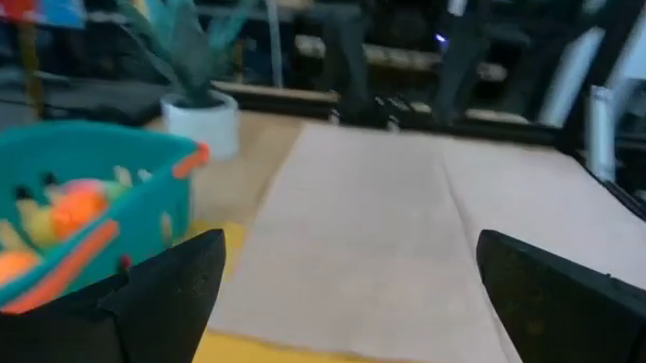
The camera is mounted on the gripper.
- What's the remaining forward stroke to the basket at pixel [52, 232] in centimetres? No need to be exact. Spell it out.
- sixteen centimetres
- From the jaws, how far left or right is the basket at pixel [52, 232] in centimetres? No need to be exact. Spell it out.
- left: twenty-three centimetres
